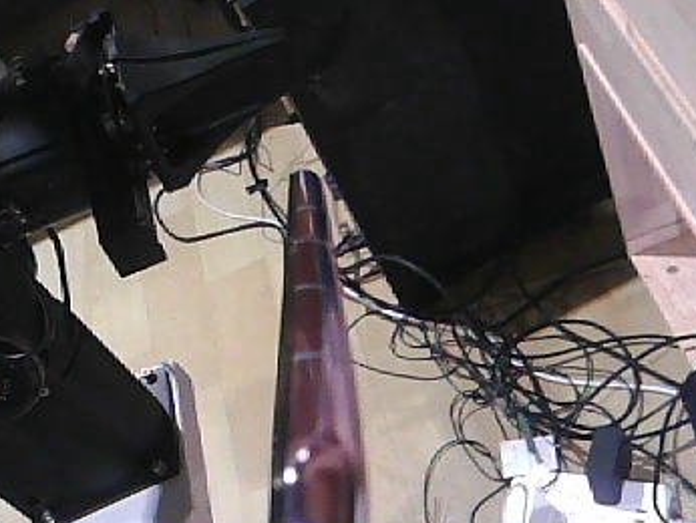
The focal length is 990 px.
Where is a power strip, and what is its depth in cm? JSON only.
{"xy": [544, 511], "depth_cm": 127.8}
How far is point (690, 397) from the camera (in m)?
1.135
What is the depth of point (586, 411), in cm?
135.2
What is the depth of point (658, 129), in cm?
86.9
